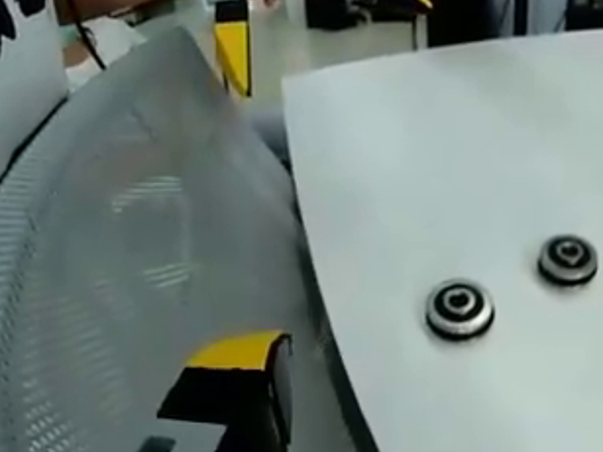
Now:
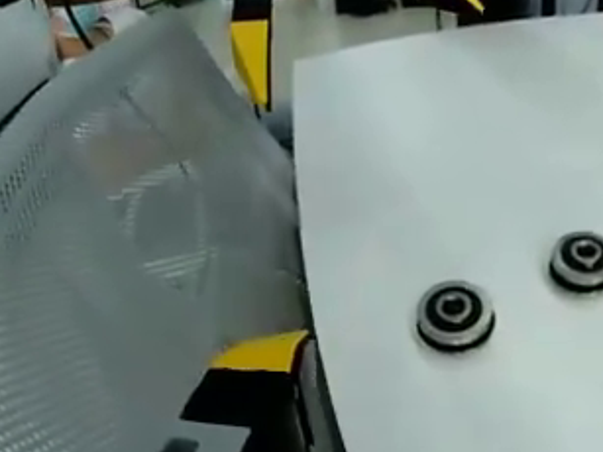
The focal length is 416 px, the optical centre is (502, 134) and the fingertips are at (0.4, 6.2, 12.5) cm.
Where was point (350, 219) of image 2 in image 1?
[352, 226]
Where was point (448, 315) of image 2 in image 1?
[454, 308]
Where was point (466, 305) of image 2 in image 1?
[470, 299]
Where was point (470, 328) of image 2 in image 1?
[474, 319]
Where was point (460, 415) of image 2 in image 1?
[470, 395]
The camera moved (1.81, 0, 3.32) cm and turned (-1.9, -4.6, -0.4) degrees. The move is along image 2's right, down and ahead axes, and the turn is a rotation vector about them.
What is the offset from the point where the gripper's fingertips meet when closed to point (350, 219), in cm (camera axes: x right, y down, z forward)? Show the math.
Match in image 1: (352, 226)
Lens distortion: small
Corrected for the turn = (352, 226) rotated by (1.9, 4.6, 0.4) degrees = (389, 209)
Parallax in x = 389 - 350 = 39 px
Pixels from centre = 389 - 502 = -113 px
Depth = (focal length × move right - pixels from centre × move ahead) / parallax = (416 × 1.81 - (-113) × 3.32) / 39 = (752.96 - (-375.16)) / 39 = 1128.12 / 39 = 28.9 cm
Right of the camera ≈ -11.3 cm
Down from the camera ≈ 6.3 cm
From the fingertips = (right, down, depth) - fingertips = (-11.3, 6.3, 28.9) - (0.4, 6.2, 12.5) = (-11.7, 0.1, 16.4) cm
Is that point where the fingertips would close? no
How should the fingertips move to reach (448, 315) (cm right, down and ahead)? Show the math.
Match in image 1: (454, 308)
Lens distortion: noticeable, but triangulation still works here
Corrected for the turn = (454, 308) rotated by (1.9, 4.6, 0.4) degrees = (487, 291)
Parallax in x = 487 - 448 = 39 px
Pixels from centre = 487 - 502 = -15 px
Depth = (focal length × move right - pixels from centre × move ahead) / parallax = (416 × 1.81 - (-15) × 3.32) / 39 = (752.96 - (-49.8)) / 39 = 802.76 / 39 = 20.6 cm
Right of the camera ≈ -2.9 cm
Down from the camera ≈ 9.6 cm
From the fingertips = (right, down, depth) - fingertips = (-2.9, 9.6, 20.6) - (0.4, 6.2, 12.5) = (-3.3, 3.4, 8.1) cm
Is that point where the fingertips would close? no
